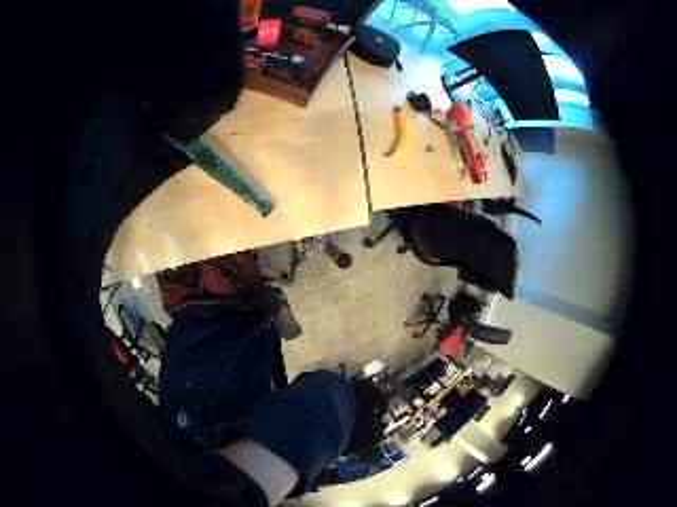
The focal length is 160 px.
Query: Depth reading at the spot at pixel (403, 104) in inches?
Result: 16.2 in
Query: Give the depth of the spot at pixel (197, 216) relative to the camera. (in inches)
Result: 9.8 in
Query: Which is the far one, the spot at pixel (318, 218) or the spot at pixel (464, 191)?
Result: the spot at pixel (464, 191)
Query: Distance of the spot at pixel (261, 134) from the lens in inches?
Result: 11.0 in
Query: Taking depth into account, what's the distance between the spot at pixel (403, 104) and the spot at pixel (261, 134) in inches?
Result: 16.9 in
Query: Going by depth from the camera, is the spot at pixel (221, 176) the nearer one relative to the spot at pixel (259, 106)? (Y/N)
Result: Y
